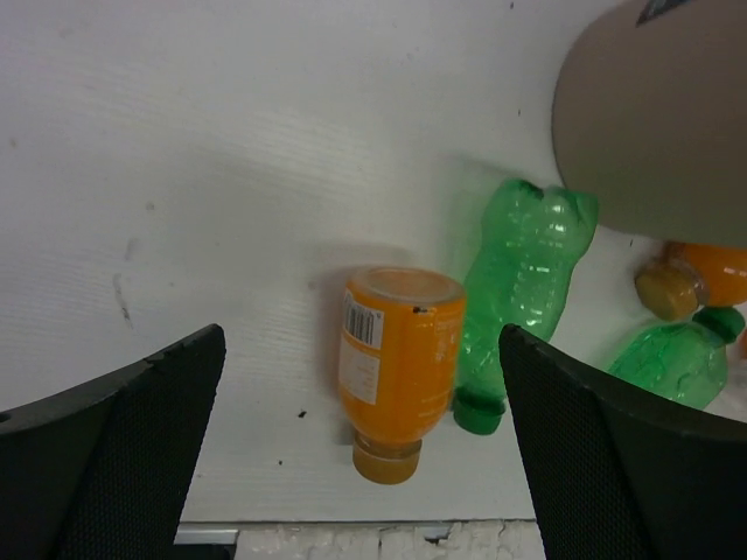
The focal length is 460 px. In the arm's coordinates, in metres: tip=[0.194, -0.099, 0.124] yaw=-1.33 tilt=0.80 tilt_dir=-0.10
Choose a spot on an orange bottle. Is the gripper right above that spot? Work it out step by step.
Orange bottle: pixel (403, 315)
Going straight down, the gripper lands at: (294, 306)
Gap right in the picture ≈ 0.039 m
Gap up in the picture ≈ 0.004 m
Picture right, in the arm's axes = (cos(yaw), sin(yaw)) = (cos(-1.33), sin(-1.33)) = (0.238, -0.971)
Picture up, in the arm's axes = (-sin(yaw), cos(yaw)) = (0.971, 0.238)
Move = gap right · picture right + gap up · picture up = 0.039 · (0.238, -0.971) + 0.004 · (0.971, 0.238) = (0.013, -0.037) m
Goal = tip + move = (0.194, -0.099) + (0.013, -0.037) = (0.207, -0.136) m
Distance to move = √(0.013² + (-0.037)²) = 0.039 m
Lined up (within 0.02 m)? 0.039 ≥ 0.02, so no
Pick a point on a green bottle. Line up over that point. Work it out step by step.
Green bottle: pixel (538, 232)
Going straight down, the gripper lands at: (294, 306)
Gap right in the picture ≈ 0.119 m
Gap up in the picture ≈ 0.043 m
Picture right, in the arm's axes = (cos(yaw), sin(yaw)) = (cos(-1.33), sin(-1.33)) = (0.238, -0.971)
Picture up, in the arm's axes = (-sin(yaw), cos(yaw)) = (0.971, 0.238)
Move = gap right · picture right + gap up · picture up = 0.119 · (0.238, -0.971) + 0.043 · (0.971, 0.238) = (0.070, -0.105) m
Goal = tip + move = (0.194, -0.099) + (0.070, -0.105) = (0.264, -0.204) m
Distance to move = √(0.070² + (-0.105)²) = 0.126 m
Lined up to begin with (within 0.02 m)? 0.126 ≥ 0.02, so no
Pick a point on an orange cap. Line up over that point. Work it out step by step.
Orange cap: pixel (665, 288)
Going straight down, the gripper lands at: (294, 306)
Gap right in the picture ≈ 0.256 m
Gap up in the picture ≈ 0.006 m
Picture right, in the arm's axes = (cos(yaw), sin(yaw)) = (cos(-1.33), sin(-1.33)) = (0.238, -0.971)
Picture up, in the arm's axes = (-sin(yaw), cos(yaw)) = (0.971, 0.238)
Move = gap right · picture right + gap up · picture up = 0.256 · (0.238, -0.971) + 0.006 · (0.971, 0.238) = (0.067, -0.247) m
Goal = tip + move = (0.194, -0.099) + (0.067, -0.247) = (0.261, -0.346) m
Distance to move = √(0.067² + (-0.247)²) = 0.256 m
Lined up to begin with (within 0.02 m)? 0.256 ≥ 0.02, so no
